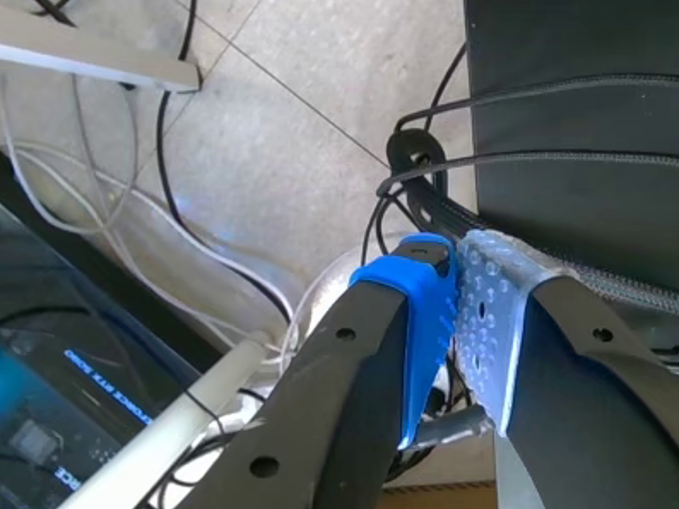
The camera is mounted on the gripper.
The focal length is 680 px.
- Which has the larger depth value, the point at <425, 74> or the point at <601, 222>? Tell me briefly.
- The point at <425, 74> is further.
- What's the as-the-crow-flies distance from the point at <425, 74> to the point at <659, 19>? Tell me briefly.
- About 52.9 centimeters, straight-line.
- Estimate the true distance between the point at <298, 306> and the point at <216, 137>. Tell me briefly.
- They're about 25.0 centimeters apart.
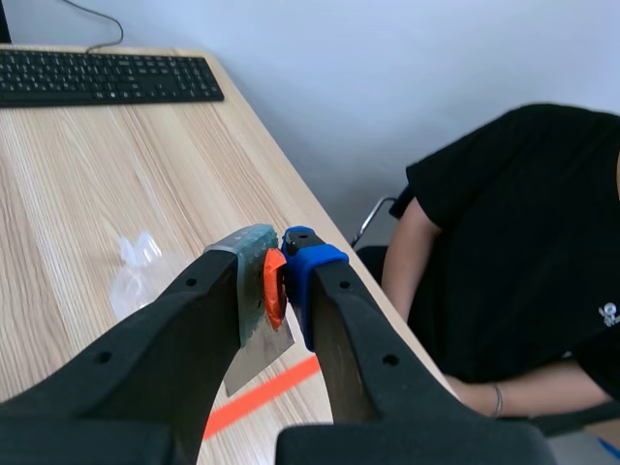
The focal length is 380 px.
- Which has the larger depth value, the point at <152, 389> or the strip at <262, 396>? Tell me briefly.
- The strip at <262, 396> is further.
- What's the as-the-crow-flies distance from the strip at <262, 396> to the point at <245, 96>? Tell me briefly.
- About 64.8 centimeters, straight-line.
- Estimate the true distance between the point at <441, 40> and the point at <114, 209>. Tell me briefly.
- They're about 64.3 centimeters apart.
